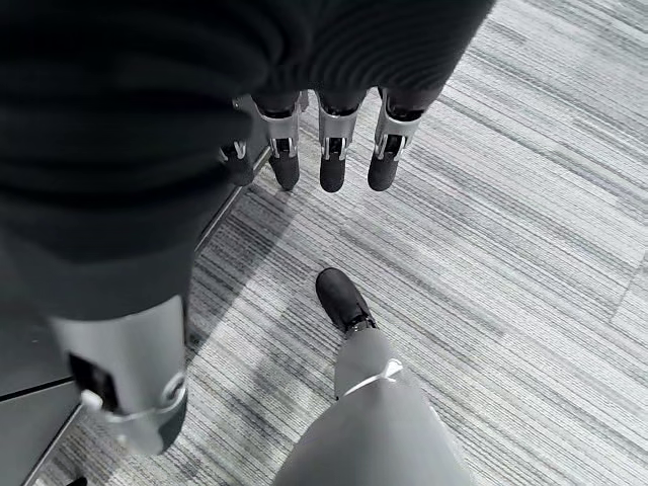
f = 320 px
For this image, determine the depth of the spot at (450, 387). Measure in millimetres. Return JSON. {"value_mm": 550}
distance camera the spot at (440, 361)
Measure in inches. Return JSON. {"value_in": 21.9}
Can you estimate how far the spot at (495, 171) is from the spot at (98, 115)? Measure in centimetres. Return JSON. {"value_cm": 69.6}
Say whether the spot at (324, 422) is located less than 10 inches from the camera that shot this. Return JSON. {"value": true}
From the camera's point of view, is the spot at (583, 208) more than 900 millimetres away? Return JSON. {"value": false}
